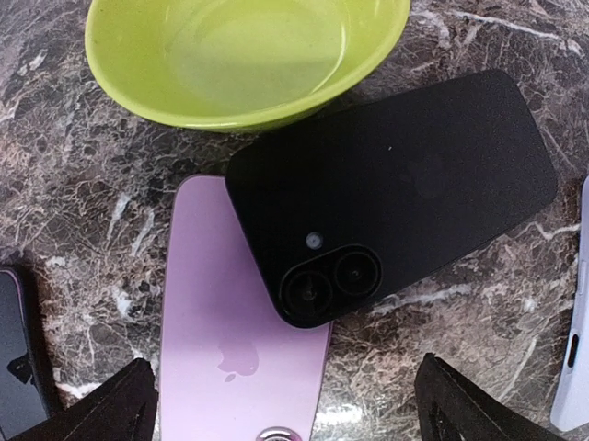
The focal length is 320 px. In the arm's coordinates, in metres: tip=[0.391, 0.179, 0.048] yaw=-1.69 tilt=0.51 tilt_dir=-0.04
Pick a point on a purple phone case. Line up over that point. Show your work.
Purple phone case: pixel (242, 372)
Going straight down, the gripper lands at: (290, 354)
Offset right in the picture ≈ -0.020 m
Offset up in the picture ≈ -0.009 m
Picture right, in the arm's axes = (cos(yaw), sin(yaw)) = (cos(-1.69), sin(-1.69)) = (-0.119, -0.993)
Picture up, in the arm's axes = (-sin(yaw), cos(yaw)) = (0.993, -0.119)
Move = offset right × picture right + offset up × picture up = -0.020 × (-0.119, -0.993) + (-0.009) × (0.993, -0.119) = (-0.007, 0.021) m
New position = tip + move = (0.391, 0.179) + (-0.007, 0.021) = (0.384, 0.200) m
Length of the move = √((-0.007)² + 0.021²) = 0.022 m
Lined up before moving (within 0.02 m)? 0.022 ≥ 0.02, so no
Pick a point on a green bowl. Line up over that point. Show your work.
Green bowl: pixel (207, 64)
Going straight down, the gripper lands at: (290, 354)
Offset right in the picture ≈ -0.036 m
Offset up in the picture ≈ 0.122 m
Picture right, in the arm's axes = (cos(yaw), sin(yaw)) = (cos(-1.69), sin(-1.69)) = (-0.119, -0.993)
Picture up, in the arm's axes = (-sin(yaw), cos(yaw)) = (0.993, -0.119)
Move = offset right × picture right + offset up × picture up = -0.036 × (-0.119, -0.993) + 0.122 × (0.993, -0.119) = (0.125, 0.021) m
New position = tip + move = (0.391, 0.179) + (0.125, 0.021) = (0.516, 0.200) m
Length of the move = √(0.125² + 0.021²) = 0.127 m
Lined up before moving (within 0.02 m)? 0.127 ≥ 0.02, so no
